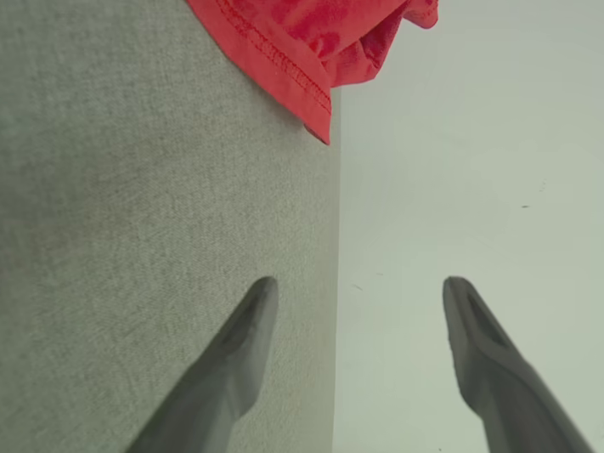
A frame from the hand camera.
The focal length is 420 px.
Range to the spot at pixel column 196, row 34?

The spot at pixel column 196, row 34 lies at roughly 0.147 m from the camera.

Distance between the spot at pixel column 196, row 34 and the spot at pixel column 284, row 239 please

The Euclidean distance from the spot at pixel column 196, row 34 to the spot at pixel column 284, row 239 measures 0.121 m.

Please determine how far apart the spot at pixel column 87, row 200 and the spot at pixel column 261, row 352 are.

The straight-line distance between the spot at pixel column 87, row 200 and the spot at pixel column 261, row 352 is 0.065 m.

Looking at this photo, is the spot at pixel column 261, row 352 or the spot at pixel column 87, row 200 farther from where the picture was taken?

Of the spot at pixel column 261, row 352 and the spot at pixel column 87, row 200, the one sitting further away is the spot at pixel column 87, row 200.

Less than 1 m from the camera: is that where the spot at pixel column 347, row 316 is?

Yes.

